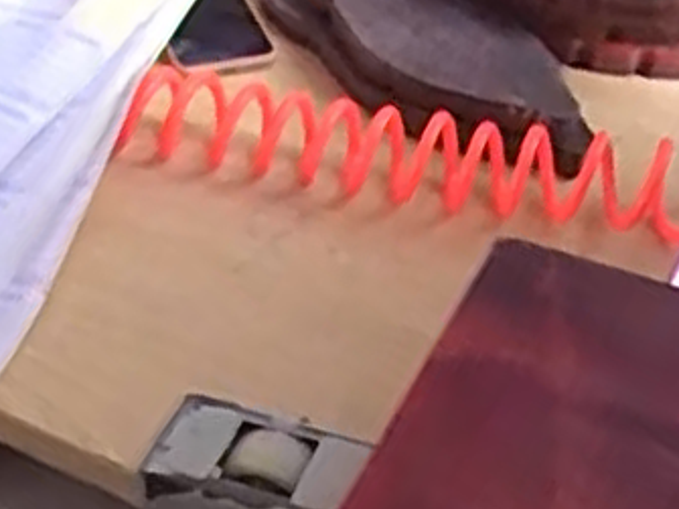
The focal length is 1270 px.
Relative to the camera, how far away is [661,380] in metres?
0.560

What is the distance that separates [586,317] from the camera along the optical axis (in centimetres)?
58.4

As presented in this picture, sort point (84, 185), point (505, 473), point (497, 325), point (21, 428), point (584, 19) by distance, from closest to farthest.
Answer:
point (505, 473)
point (497, 325)
point (21, 428)
point (84, 185)
point (584, 19)

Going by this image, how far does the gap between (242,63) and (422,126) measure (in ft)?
0.484

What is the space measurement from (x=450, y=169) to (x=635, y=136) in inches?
6.72

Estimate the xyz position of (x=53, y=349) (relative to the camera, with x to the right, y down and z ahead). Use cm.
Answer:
(-15.4, 5.1, 69.7)

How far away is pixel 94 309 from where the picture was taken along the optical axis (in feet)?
2.372

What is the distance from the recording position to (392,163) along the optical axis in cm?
80.7

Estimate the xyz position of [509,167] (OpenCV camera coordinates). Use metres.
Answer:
(0.110, -0.056, 0.811)

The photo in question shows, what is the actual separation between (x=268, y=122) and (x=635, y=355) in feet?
1.115

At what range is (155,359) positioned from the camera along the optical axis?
696 mm

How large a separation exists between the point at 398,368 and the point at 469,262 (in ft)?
0.358

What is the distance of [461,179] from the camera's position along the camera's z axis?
805 mm

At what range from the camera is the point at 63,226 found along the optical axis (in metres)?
0.730

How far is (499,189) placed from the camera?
802 millimetres

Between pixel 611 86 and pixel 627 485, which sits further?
pixel 611 86

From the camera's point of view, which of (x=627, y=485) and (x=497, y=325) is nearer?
(x=627, y=485)

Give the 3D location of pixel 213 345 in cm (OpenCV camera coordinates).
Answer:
(-6.9, 5.0, 70.8)

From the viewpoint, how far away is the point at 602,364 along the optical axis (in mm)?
566

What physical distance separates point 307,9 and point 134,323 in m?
0.303

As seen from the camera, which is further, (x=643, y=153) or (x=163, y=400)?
(x=643, y=153)

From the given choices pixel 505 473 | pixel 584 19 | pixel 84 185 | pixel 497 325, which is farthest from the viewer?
pixel 584 19

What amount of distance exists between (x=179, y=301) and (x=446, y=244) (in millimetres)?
178
